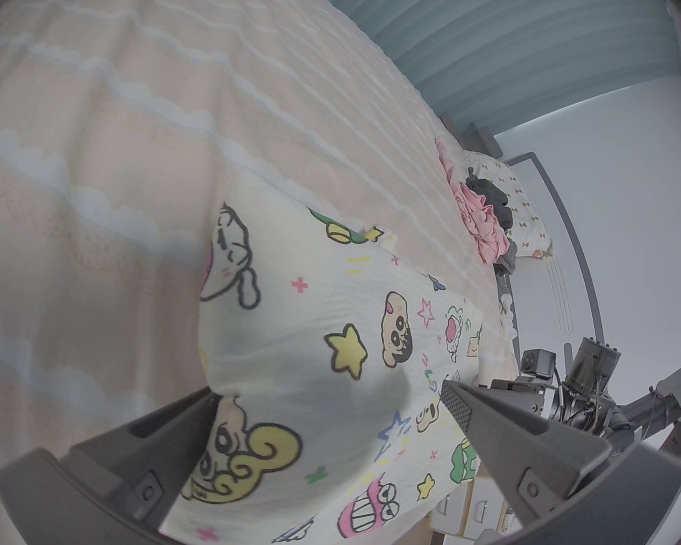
How far into the scene is the surface at (364,284), counting from the camera in centimeters? A rough figure will do.
=> 11
What's the camera's distance to the surface at (383,170) in centimeters? A rough figure will do.
=> 26
I'm trying to tell which is farther from the camera, the surface at (535,315) or the surface at (157,322).
=> surface at (535,315)
How far is the surface at (535,315) located from the surface at (249,275) in centimeters? A rough figure will do.
=> 128
